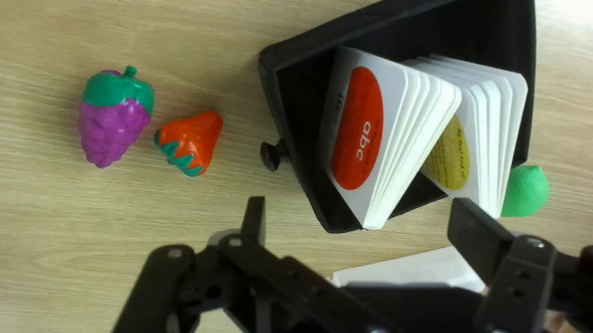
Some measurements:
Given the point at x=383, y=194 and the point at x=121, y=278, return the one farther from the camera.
The point at x=121, y=278.
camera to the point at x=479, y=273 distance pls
The point at x=479, y=273 sits about 13.5 cm away.
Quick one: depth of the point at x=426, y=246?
Somewhere near 38.2 cm.
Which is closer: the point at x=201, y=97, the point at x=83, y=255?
That would be the point at x=201, y=97.
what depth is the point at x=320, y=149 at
About 28.0 cm.
